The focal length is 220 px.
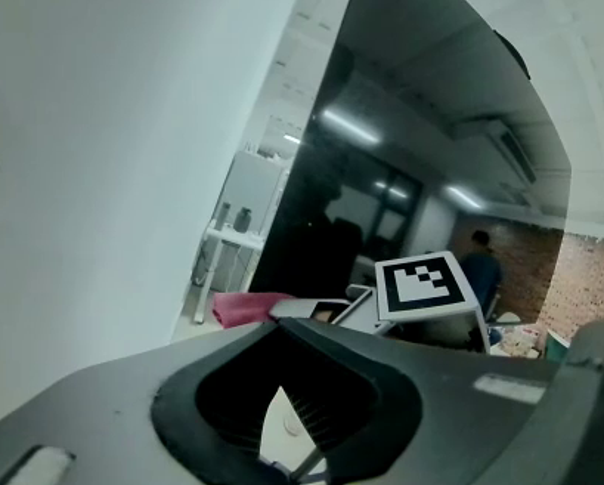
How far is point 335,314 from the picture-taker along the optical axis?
198mm

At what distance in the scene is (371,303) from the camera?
0.173 meters

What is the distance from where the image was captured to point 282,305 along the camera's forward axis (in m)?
0.234

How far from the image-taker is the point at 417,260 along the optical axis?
7.15 inches

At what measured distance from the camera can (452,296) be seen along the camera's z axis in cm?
14.5

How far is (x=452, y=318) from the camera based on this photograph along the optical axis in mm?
140

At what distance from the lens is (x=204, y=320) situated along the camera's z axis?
1.703 m

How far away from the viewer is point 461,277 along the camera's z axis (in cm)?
15.3
